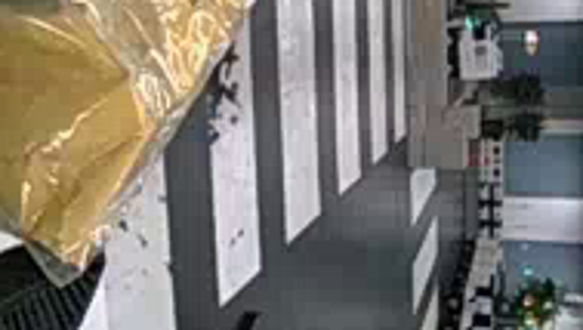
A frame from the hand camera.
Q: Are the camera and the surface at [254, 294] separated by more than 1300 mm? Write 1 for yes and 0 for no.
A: 1
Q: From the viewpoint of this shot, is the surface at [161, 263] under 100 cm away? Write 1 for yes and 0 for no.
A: 0
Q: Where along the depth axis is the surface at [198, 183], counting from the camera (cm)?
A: The depth is 237.0 cm.
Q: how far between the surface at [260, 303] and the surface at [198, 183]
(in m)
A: It comes to 0.817 m.
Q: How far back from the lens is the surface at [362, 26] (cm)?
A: The depth is 457.6 cm.
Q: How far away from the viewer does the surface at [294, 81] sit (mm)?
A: Its depth is about 3269 mm.
